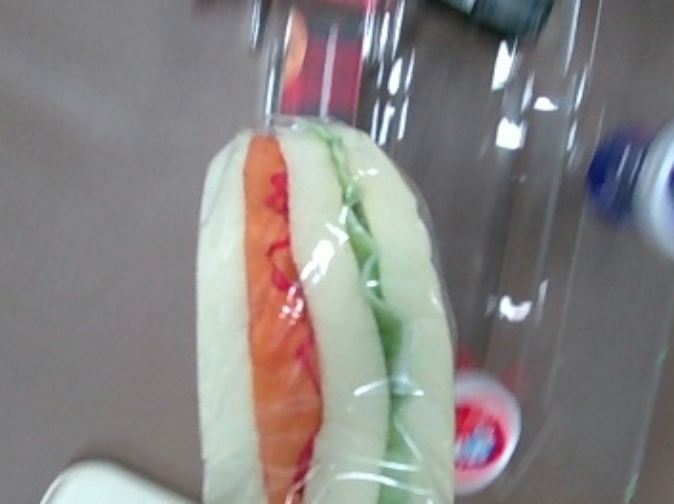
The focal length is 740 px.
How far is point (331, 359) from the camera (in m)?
0.127
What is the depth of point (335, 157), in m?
0.152
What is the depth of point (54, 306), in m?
0.509
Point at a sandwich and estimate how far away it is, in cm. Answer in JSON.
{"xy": [323, 323], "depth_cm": 13.0}
